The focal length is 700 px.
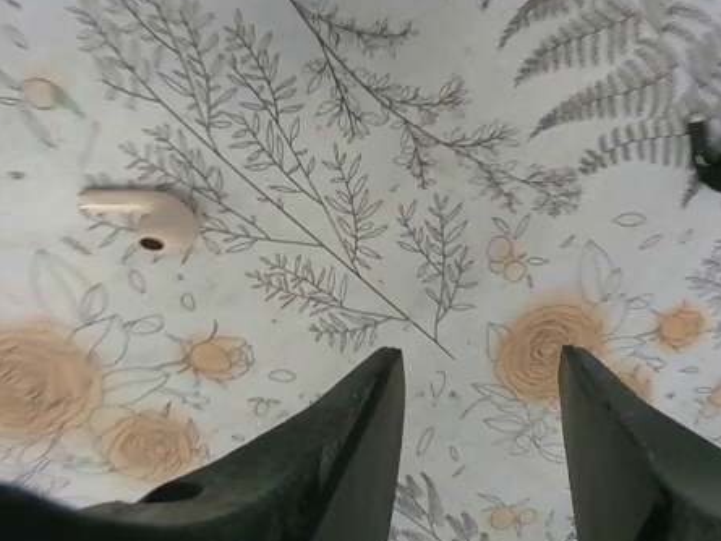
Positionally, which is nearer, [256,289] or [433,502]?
[256,289]

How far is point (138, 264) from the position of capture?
0.725 feet

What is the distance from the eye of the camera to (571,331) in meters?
0.254

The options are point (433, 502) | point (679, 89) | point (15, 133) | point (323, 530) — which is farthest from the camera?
point (433, 502)

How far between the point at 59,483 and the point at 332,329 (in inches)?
3.96

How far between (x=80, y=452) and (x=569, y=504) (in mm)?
186

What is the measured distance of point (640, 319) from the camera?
0.841ft

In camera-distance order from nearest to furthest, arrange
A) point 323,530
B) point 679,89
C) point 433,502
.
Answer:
1. point 323,530
2. point 679,89
3. point 433,502

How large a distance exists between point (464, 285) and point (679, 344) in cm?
9.8

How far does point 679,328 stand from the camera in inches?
10.27

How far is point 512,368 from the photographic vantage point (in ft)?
0.840

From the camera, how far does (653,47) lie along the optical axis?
21.7cm

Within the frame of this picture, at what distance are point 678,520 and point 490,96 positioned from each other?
0.579 feet

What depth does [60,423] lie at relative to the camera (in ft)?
0.777

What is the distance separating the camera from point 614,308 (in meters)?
0.253

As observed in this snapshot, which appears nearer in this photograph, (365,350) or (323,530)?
(323,530)

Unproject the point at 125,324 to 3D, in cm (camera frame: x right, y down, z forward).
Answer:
(-7.0, 1.6, 22.7)

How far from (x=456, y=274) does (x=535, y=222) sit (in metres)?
0.033

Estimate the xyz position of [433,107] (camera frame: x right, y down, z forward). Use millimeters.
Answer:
(23, -50, 215)

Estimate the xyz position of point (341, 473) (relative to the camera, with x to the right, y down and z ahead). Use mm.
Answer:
(-2, 25, 88)

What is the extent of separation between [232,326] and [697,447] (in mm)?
171

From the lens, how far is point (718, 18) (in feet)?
0.708

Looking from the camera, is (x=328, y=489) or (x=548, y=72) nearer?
(x=328, y=489)
